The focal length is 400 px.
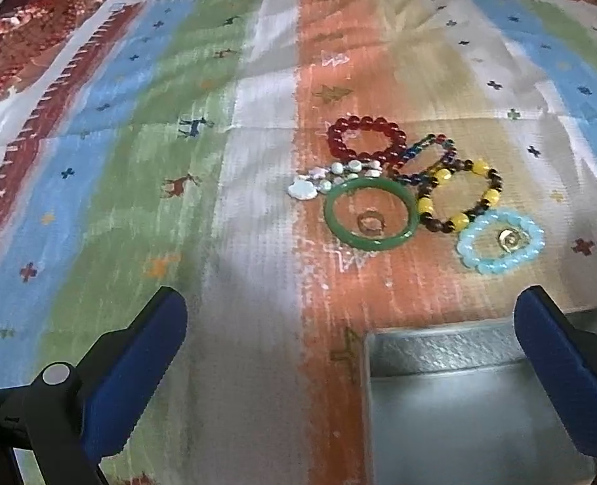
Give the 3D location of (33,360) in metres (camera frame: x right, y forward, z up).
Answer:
(-0.194, 0.239, -0.092)

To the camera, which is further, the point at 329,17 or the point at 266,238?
the point at 329,17

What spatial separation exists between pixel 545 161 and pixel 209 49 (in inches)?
17.05

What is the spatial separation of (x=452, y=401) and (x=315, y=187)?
0.642ft

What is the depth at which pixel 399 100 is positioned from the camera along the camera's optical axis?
398 mm

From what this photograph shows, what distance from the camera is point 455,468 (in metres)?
0.192

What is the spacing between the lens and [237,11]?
552 millimetres

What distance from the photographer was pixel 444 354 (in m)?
0.201

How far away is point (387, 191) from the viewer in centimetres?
32.7

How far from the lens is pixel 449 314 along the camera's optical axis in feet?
0.840

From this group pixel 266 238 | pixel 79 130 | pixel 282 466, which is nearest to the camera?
pixel 282 466

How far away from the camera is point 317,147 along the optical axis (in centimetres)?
36.3

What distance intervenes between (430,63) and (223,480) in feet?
1.560

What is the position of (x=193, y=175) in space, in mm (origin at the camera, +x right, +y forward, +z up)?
(-94, 344, 57)

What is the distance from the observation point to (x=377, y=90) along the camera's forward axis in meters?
0.410

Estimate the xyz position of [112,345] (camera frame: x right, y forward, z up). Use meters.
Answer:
(-0.044, 0.086, -0.025)

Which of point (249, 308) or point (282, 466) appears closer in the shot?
point (282, 466)

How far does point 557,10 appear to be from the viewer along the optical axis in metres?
0.560

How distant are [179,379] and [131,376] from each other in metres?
0.163

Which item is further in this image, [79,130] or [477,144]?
[79,130]

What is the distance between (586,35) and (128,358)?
783mm

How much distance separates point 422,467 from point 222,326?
0.150 metres

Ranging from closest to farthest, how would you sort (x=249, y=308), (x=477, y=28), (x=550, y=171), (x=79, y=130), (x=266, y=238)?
(x=249, y=308), (x=266, y=238), (x=550, y=171), (x=79, y=130), (x=477, y=28)
